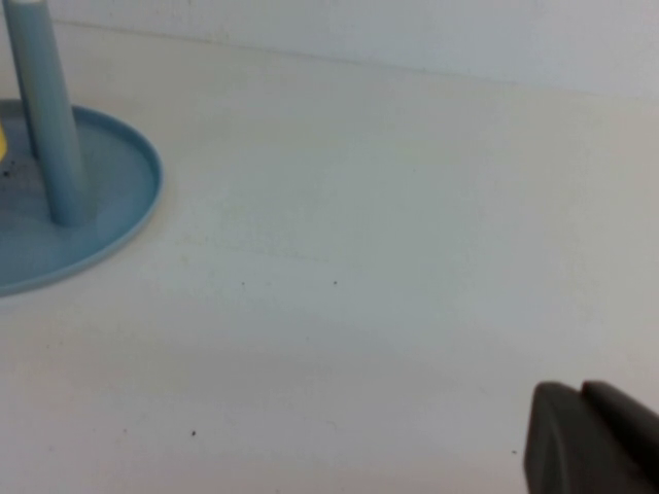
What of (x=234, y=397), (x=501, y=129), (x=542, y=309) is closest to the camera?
(x=234, y=397)

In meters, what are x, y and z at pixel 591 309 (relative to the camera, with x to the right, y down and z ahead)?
(0.150, 0.028, 0.358)

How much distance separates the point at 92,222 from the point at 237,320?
0.115 m

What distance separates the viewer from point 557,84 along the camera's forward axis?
22.34 inches

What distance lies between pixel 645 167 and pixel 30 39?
42.7 cm

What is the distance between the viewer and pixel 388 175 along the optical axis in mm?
433

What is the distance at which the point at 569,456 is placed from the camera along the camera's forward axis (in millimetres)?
91

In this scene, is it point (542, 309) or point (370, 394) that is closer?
point (370, 394)

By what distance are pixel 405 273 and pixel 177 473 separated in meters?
0.169

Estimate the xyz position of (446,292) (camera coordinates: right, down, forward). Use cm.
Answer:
(6.7, 1.8, 35.3)

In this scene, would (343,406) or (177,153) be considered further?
(177,153)

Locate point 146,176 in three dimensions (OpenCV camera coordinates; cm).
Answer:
(-11.6, -5.4, 40.3)

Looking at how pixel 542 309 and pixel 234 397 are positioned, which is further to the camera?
pixel 542 309

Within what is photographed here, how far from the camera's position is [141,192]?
39.0 centimetres

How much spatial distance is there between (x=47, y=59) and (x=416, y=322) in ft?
0.742

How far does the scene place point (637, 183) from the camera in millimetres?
463

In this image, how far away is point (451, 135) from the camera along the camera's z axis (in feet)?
1.588

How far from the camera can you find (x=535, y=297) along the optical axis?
1.180 ft

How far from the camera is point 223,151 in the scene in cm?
43.2

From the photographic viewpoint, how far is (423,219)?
40.0 centimetres

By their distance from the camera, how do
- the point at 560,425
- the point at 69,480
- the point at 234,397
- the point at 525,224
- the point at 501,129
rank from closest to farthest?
the point at 560,425 < the point at 69,480 < the point at 234,397 < the point at 525,224 < the point at 501,129

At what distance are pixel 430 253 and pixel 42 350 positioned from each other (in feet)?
0.712

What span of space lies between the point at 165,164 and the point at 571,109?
346 millimetres
